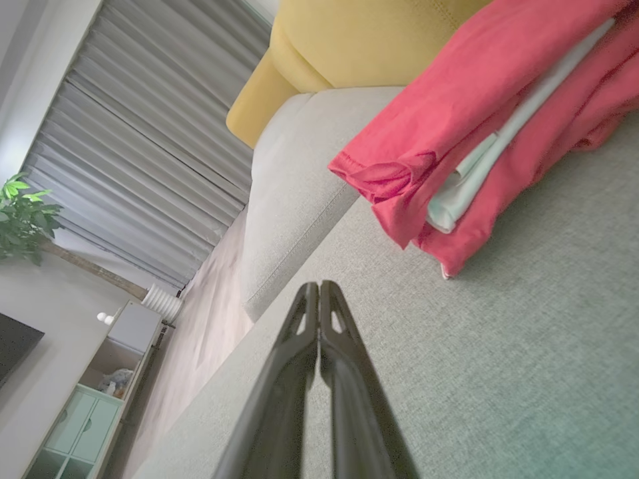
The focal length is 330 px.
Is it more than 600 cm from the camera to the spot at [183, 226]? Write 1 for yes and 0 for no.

0

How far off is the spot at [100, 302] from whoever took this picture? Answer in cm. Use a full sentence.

The z-distance from the camera to the spot at [100, 302] is 302.4 cm.

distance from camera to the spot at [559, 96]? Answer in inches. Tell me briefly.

The spot at [559, 96] is at a depth of 6.4 in.

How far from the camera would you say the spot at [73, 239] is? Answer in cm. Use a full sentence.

The distance between the lens and the spot at [73, 239] is 350.8 cm.

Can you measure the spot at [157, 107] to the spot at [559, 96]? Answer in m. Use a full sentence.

The segment joining the spot at [157, 107] and the spot at [559, 96] has a length of 3.728 m.

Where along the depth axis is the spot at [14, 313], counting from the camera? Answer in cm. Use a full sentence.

The camera is separated from the spot at [14, 313] by 239.6 cm.

